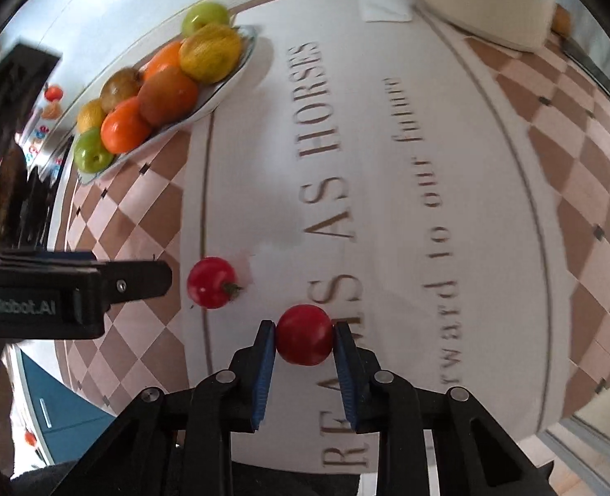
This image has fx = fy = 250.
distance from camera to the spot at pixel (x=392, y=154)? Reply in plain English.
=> The depth of the spot at pixel (x=392, y=154) is 5.6 inches.
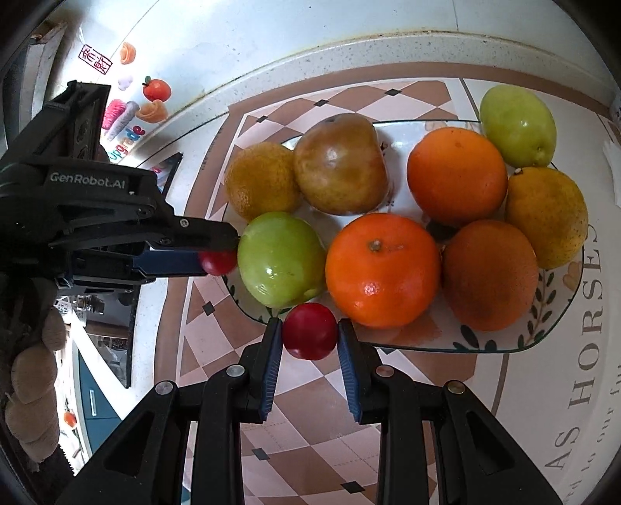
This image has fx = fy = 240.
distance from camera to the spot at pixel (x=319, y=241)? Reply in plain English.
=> The depth of the spot at pixel (x=319, y=241) is 5.6 inches.
